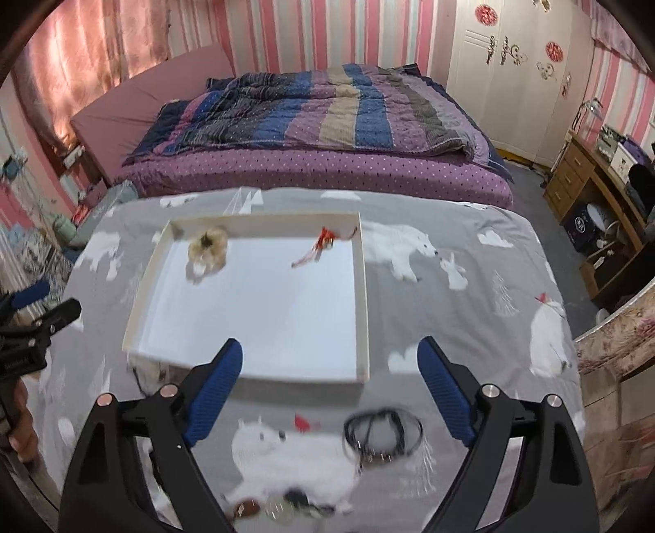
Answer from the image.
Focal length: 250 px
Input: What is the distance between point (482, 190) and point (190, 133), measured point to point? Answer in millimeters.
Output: 1539
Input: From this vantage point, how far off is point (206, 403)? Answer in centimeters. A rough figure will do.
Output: 8
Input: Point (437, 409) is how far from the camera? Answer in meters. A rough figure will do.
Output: 0.24
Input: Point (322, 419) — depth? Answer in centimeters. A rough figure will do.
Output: 25
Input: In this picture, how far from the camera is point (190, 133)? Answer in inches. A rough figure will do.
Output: 45
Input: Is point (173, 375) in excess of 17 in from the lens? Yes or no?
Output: No
